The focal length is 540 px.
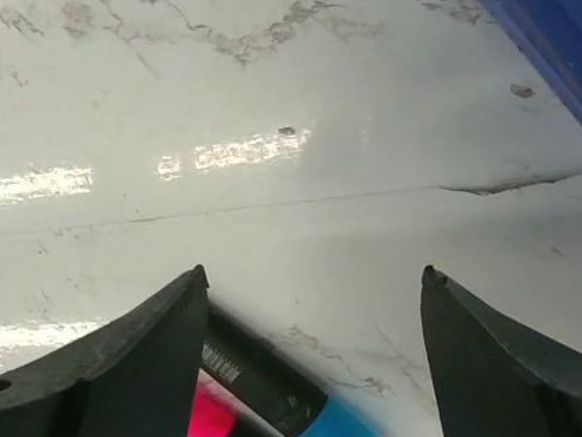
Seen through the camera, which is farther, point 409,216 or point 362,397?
point 362,397

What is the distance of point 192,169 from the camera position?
20.8cm

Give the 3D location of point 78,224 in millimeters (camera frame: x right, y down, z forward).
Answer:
(-90, 3, 233)

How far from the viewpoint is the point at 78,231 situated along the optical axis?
0.234 meters

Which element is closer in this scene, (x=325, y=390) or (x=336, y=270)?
(x=336, y=270)

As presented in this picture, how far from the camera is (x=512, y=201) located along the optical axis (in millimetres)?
179

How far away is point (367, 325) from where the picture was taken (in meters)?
0.214

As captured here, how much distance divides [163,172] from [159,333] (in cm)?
11.2

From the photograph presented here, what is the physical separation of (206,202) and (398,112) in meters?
0.081

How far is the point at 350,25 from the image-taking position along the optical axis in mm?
172

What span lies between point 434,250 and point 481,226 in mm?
19

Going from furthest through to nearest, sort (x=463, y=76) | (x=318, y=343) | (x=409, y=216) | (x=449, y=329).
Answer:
1. (x=318, y=343)
2. (x=409, y=216)
3. (x=463, y=76)
4. (x=449, y=329)

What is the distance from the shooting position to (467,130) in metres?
0.174

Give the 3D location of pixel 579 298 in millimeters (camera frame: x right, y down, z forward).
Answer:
(102, 28, 185)

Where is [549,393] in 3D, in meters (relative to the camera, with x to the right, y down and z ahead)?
(0.034, 0.023, 0.070)

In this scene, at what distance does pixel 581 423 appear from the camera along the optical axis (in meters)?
0.059

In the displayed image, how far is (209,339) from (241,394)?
27 millimetres

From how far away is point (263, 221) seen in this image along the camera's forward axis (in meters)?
0.208

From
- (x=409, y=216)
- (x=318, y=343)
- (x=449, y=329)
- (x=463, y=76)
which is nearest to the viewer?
(x=449, y=329)

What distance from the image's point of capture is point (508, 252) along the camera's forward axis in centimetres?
18.6

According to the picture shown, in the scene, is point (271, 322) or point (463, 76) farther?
point (271, 322)

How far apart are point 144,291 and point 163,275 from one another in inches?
0.53

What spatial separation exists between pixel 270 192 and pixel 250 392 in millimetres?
84
